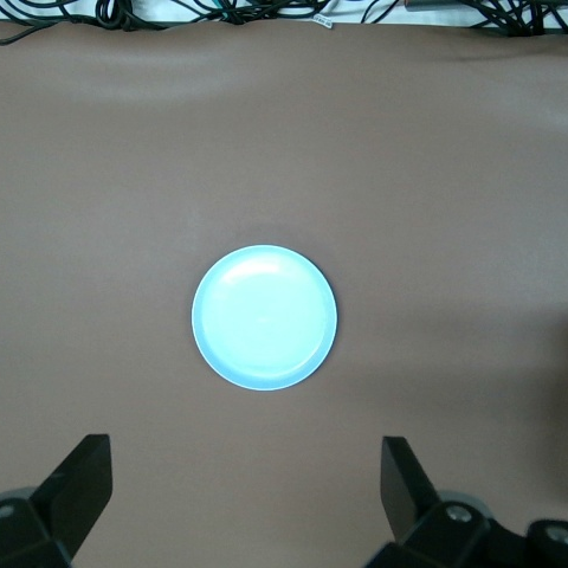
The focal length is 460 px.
Tell me how much farther the gripper must advance to line up with the blue plate at column 264, row 308.

43.3 cm.

